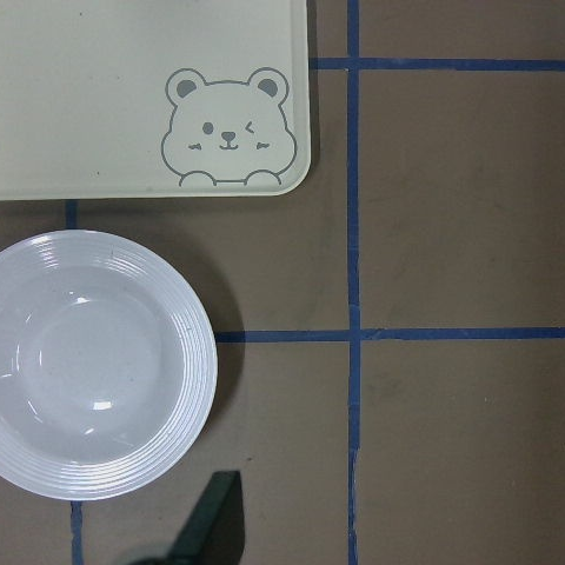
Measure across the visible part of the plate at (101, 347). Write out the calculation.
True size ≈ 22.0 cm
Edge pixels: (101, 233), (101, 498)
Size in the image = 498 - 233 = 265 px
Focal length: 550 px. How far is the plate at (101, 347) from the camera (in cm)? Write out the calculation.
Depth = focal length * true size / size in the image = 550 * 22.0 / 265 = 45.7 cm
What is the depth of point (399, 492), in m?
0.494
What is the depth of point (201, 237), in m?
0.477
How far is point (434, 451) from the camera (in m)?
0.494
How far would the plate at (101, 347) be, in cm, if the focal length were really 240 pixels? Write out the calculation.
Depth = focal length * true size / size in the image = 240 * 22.0 / 265 = 19.9 cm
